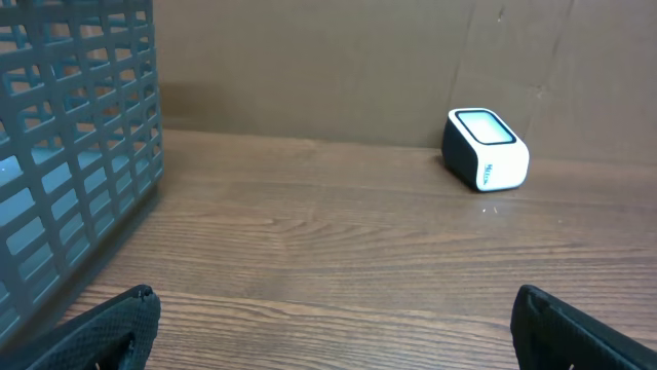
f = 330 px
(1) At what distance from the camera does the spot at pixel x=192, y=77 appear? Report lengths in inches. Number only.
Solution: 23.2
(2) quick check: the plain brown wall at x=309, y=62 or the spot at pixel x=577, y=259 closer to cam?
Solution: spot at pixel x=577, y=259
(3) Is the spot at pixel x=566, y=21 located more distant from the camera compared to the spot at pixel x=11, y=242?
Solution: Yes.
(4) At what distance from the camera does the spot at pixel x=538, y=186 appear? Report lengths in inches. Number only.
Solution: 19.8
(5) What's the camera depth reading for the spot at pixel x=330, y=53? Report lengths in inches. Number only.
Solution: 21.6
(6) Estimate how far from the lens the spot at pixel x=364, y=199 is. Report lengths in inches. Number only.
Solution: 17.7
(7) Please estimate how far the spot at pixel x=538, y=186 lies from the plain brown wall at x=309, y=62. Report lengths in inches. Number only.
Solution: 16.2
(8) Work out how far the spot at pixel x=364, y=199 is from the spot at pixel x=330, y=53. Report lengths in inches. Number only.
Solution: 10.3
